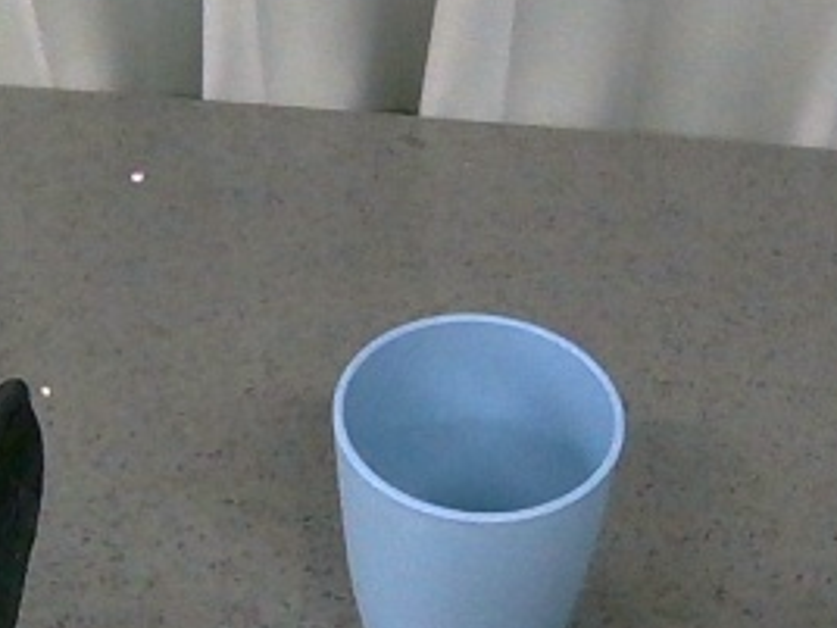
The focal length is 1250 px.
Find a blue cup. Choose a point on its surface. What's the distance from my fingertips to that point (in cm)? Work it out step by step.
Where the fingertips would meet: at (542, 431), depth ≈ 10.2 cm
Blue cup: at (479, 423), depth ≈ 38.4 cm
Forward = object depth - fingertip depth = 38.4 - 10.2 = 28.2 cm
Right of the fingertips ≈ 0.5 cm
Down from the fingertips ≈ 5.7 cm
Straight-line distance = sqrt(forward^2 + right^2 + down^2) = sqrt(28.2^2 + 0.5^2 + 5.7^2) = 28.8 cm
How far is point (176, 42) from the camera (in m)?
0.69
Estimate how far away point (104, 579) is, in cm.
40.8
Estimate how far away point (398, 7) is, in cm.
65.6
